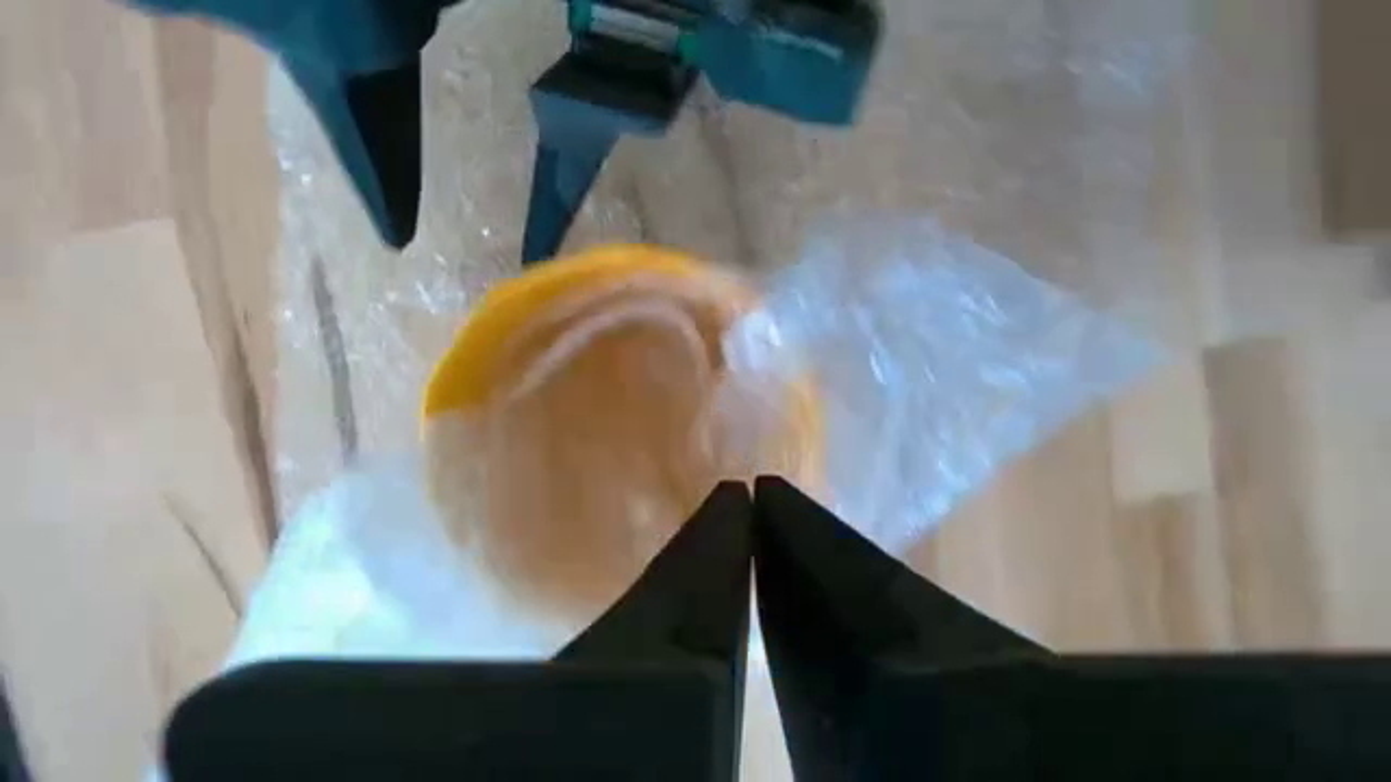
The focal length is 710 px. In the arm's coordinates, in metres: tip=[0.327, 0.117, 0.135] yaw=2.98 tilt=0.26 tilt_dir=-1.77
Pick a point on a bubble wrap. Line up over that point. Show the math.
Bubble wrap: pixel (955, 346)
Spot straight below the gripper: (720, 403)
Error right in the picture ~ 0.086 m
Error up in the picture ~ 0.020 m
Picture right, in the arm's axes = (cos(yaw), sin(yaw)) = (cos(2.98), sin(2.98)) = (-0.987, 0.161)
Picture up, in the arm's axes = (-sin(yaw), cos(yaw)) = (-0.161, -0.987)
Move = error right * picture right + error up * picture up = 0.086 * (-0.987, 0.161) + 0.020 * (-0.161, -0.987) = (-0.088, -0.006) m
New position = tip + move = (0.327, 0.117) + (-0.088, -0.006) = (0.239, 0.111) m
Length of the move = sqrt((-0.088)**2 + (-0.006)**2) = 0.088 m
Already lined up (within 0.02 m)? 0.088 >= 0.02, so no
